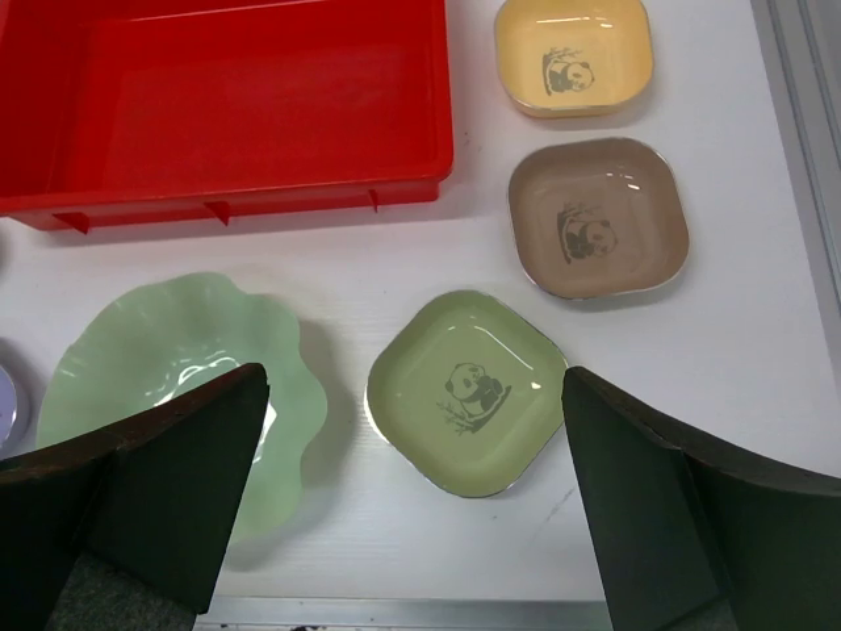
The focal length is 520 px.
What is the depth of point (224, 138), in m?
0.523
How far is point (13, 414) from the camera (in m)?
0.447
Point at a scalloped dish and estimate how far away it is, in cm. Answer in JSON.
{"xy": [176, 334], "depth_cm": 44.6}
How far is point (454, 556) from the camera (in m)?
0.401
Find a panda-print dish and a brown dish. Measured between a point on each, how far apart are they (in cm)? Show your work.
Panda-print dish: pixel (463, 395), depth: about 43.4 cm
Brown dish: pixel (597, 210), depth: about 46.9 cm
Difference in the image plane: about 20.4 cm
Depth difference = 46.9 - 43.4 = 3.5 cm
Total distance = sqrt(difference in the image plane^2 + depth difference^2) = sqrt(20.4^2 + 3.5^2) = 20.7 cm
